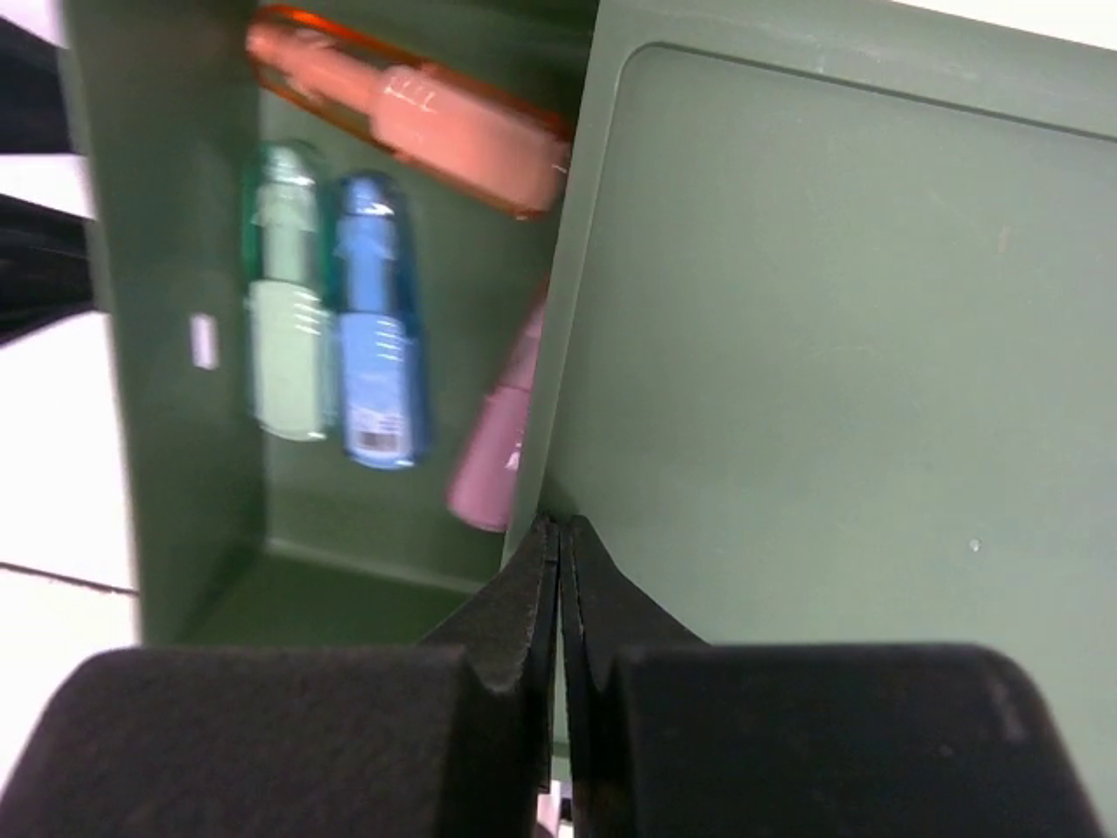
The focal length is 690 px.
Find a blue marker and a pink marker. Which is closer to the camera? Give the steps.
Blue marker: pixel (377, 327), depth ≈ 19.5 cm
Pink marker: pixel (440, 126), depth ≈ 16.8 cm
Compare the depths: 16.8 < 19.5
Closer: pink marker
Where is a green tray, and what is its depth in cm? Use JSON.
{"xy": [828, 423], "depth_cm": 13.6}
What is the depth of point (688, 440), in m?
0.140
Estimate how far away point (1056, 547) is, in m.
0.143
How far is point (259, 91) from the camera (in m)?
0.184
